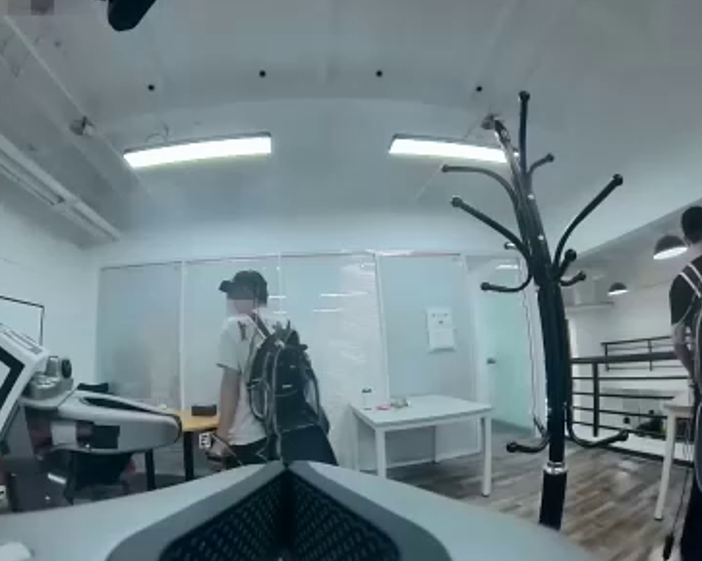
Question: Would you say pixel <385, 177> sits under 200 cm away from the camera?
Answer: Nope

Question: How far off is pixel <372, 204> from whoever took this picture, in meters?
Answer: 3.419 m

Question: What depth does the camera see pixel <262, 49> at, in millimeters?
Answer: 2047 mm

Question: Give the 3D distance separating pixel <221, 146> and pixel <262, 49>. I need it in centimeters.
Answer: 95.5 cm

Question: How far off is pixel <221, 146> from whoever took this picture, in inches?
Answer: 77.1 in

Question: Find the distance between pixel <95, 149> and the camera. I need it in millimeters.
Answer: 2113 mm

